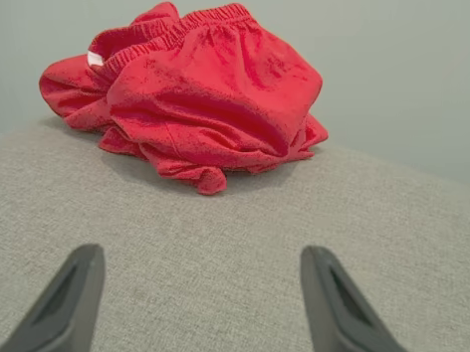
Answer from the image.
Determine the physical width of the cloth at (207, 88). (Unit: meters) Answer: around 0.172 m
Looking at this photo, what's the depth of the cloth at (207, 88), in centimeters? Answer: around 32.9 cm
